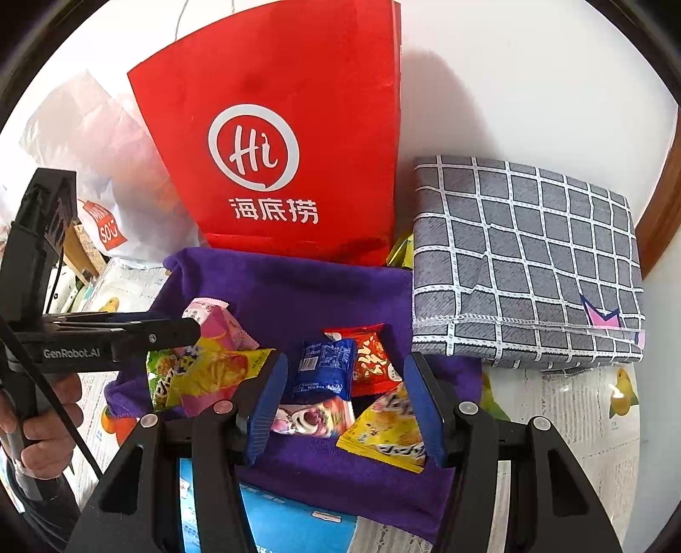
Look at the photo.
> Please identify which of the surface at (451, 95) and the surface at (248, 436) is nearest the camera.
The surface at (248, 436).
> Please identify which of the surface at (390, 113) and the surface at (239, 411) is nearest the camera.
The surface at (239, 411).
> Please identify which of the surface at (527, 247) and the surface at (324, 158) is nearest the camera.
The surface at (324, 158).
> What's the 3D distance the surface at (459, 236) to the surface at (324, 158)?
Approx. 14.0 cm.
